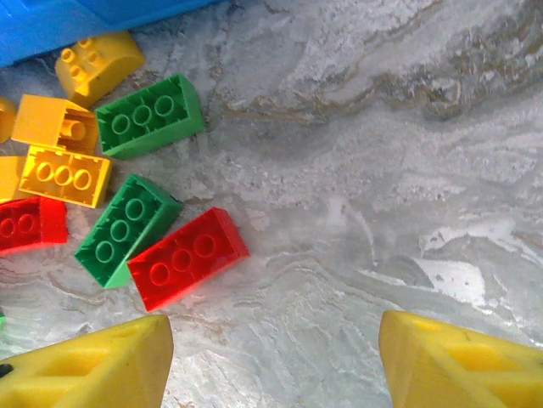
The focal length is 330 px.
To drag the yellow brick at <89, 68> away from the centre of the photo, which way should it be pulled, left or right?
left
After mirroring the image left-to-right, which would appear higher, the yellow brick at <89, 68> or the larger green brick at <142, 212>?
the yellow brick
With y measured upward from the image's bottom edge, is the y of the larger green brick at <142, 212> less than the y of the yellow brick at <89, 68>?
yes
